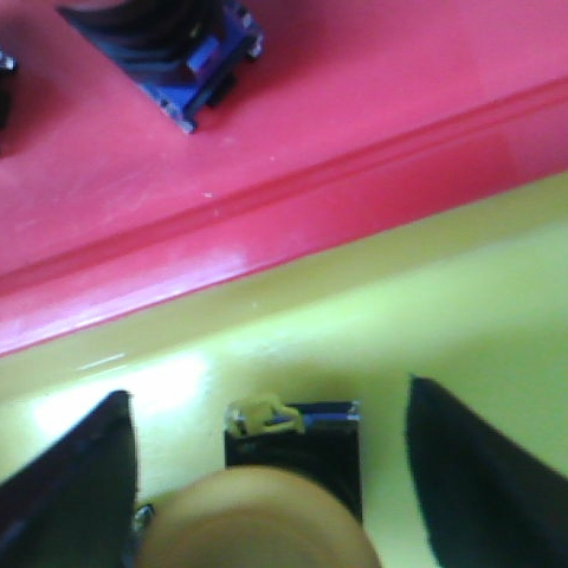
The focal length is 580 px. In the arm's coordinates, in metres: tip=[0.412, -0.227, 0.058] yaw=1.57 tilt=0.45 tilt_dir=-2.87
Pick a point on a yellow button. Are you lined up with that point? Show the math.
Yellow button: at (259, 521)
Where the gripper would land: (281, 430)
Offset right in the image ≈ 0.001 m
Offset up in the image ≈ -0.006 m
Image right, in the arm's axes = (cos(yaw), sin(yaw)) = (cos(1.57), sin(1.57)) = (0.001, 1.000)
Image up, in the arm's axes = (-sin(yaw), cos(yaw)) = (-1.000, 0.001)
Move = offset right · image right + offset up · image up = 0.001 · (0.001, 1.000) + (-0.006) · (-1.000, 0.001) = (0.006, 0.001) m
Goal = tip + move = (0.412, -0.227) + (0.006, 0.001) = (0.418, -0.226) m
Length of the move = √(0.006² + 0.001²) = 0.006 m
Lined up (within 0.02 m)? 0.006 < 0.02, so yes
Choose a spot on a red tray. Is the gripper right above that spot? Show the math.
Red tray: at (116, 184)
Where the gripper would land: (281, 430)
Offset right in the image ≈ -0.049 m
Offset up in the image ≈ 0.061 m
Image right, in the arm's axes = (cos(yaw), sin(yaw)) = (cos(1.57), sin(1.57)) = (0.001, 1.000)
Image up, in the arm's axes = (-sin(yaw), cos(yaw)) = (-1.000, 0.001)
Move = offset right · image right + offset up · image up = -0.049 · (0.001, 1.000) + 0.061 · (-1.000, 0.001) = (-0.061, -0.049) m
Goal = tip + move = (0.412, -0.227) + (-0.061, -0.049) = (0.351, -0.276) m
Length of the move = √((-0.061)² + (-0.049)²) = 0.078 m
Lined up (within 0.02 m)? 0.078 ≥ 0.02, so no
